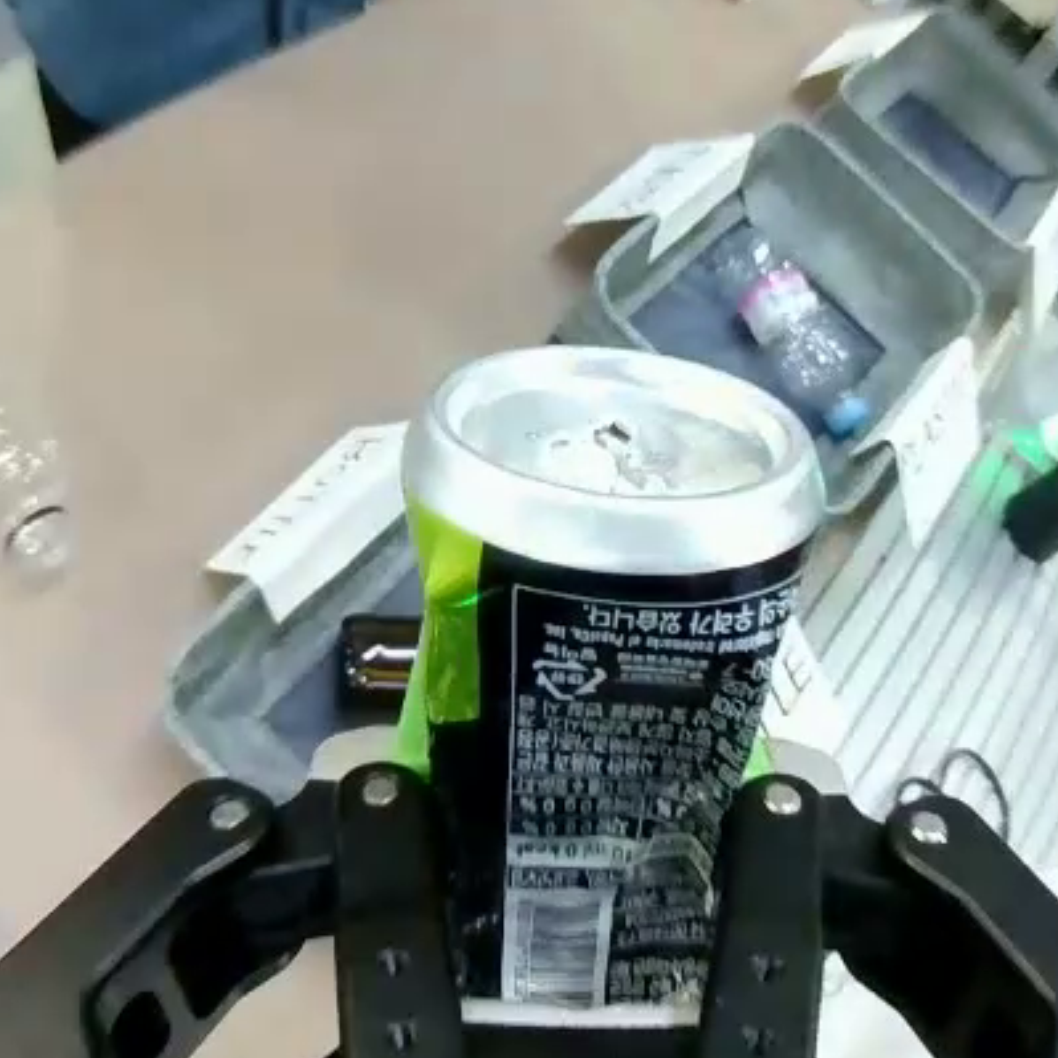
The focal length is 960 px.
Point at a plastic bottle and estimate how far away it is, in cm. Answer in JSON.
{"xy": [796, 327], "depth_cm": 73.5}
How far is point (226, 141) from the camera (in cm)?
69.5
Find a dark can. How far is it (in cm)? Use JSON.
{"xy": [619, 505], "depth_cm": 9.0}
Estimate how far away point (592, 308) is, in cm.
59.7
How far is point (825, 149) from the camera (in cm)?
71.0
